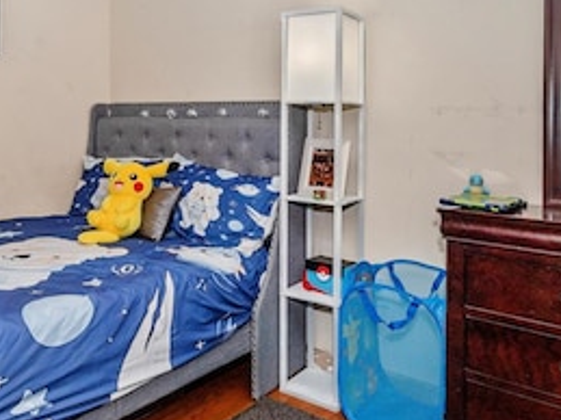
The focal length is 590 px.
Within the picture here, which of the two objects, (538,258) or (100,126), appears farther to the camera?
(100,126)

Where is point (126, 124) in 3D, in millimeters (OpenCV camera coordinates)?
(-939, -533, 3468)

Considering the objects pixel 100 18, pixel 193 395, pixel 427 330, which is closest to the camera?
pixel 427 330

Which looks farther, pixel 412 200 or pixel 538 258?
pixel 412 200

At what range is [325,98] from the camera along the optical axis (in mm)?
2496

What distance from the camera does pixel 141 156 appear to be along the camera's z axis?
3386mm

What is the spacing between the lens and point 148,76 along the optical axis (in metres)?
3.48

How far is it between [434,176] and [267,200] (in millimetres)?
733

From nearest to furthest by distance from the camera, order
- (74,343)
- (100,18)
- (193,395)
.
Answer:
(74,343)
(193,395)
(100,18)

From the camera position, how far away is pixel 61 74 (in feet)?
11.1

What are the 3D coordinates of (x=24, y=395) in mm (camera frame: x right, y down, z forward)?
(-754, 525, 1780)

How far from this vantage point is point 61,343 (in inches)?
73.4

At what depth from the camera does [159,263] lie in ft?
7.70

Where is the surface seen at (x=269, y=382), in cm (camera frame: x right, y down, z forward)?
(-6, 73, 276)

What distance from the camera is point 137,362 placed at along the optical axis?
7.01ft

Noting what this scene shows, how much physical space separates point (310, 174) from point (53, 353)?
4.54 feet

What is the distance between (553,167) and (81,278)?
1771mm

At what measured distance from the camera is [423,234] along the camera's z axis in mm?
2652

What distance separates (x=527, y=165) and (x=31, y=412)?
76.0 inches

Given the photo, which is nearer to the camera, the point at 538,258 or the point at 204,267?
the point at 538,258

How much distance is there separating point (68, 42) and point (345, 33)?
1.80 meters

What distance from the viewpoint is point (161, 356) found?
2.23m

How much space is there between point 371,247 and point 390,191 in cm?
28
